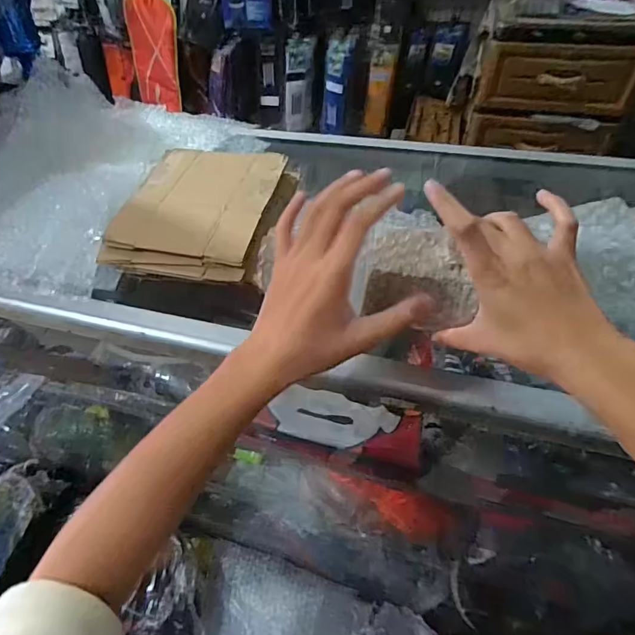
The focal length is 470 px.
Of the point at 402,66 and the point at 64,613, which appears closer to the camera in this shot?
the point at 64,613

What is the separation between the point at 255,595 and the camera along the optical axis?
86.3 centimetres

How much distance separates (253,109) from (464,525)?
1801 mm

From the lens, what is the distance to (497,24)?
1.426 m

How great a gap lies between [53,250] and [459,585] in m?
0.933

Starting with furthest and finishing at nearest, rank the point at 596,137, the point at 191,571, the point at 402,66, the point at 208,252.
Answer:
the point at 402,66 → the point at 596,137 → the point at 191,571 → the point at 208,252

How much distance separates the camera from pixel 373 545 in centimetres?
92.0

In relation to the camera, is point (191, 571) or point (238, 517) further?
point (238, 517)

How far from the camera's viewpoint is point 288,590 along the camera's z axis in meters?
0.869

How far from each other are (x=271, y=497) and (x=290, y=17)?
5.561ft

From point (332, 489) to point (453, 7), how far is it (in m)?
1.715

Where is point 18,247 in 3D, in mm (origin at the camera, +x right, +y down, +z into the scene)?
(-344, -80, 488)

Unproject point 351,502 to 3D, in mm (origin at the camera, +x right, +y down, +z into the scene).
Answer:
(41, 264, 704)

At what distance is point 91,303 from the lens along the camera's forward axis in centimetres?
47.4

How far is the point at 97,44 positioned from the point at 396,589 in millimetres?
2259

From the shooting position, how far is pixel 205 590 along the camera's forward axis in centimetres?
87.4

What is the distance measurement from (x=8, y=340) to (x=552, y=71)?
1.670 m

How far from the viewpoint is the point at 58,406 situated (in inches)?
36.80

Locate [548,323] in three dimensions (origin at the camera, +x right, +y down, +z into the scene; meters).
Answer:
(0.143, 0.002, 0.321)

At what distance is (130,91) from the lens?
2.020 metres

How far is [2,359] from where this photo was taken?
3.549ft

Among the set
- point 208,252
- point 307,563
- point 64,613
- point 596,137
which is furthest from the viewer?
point 596,137
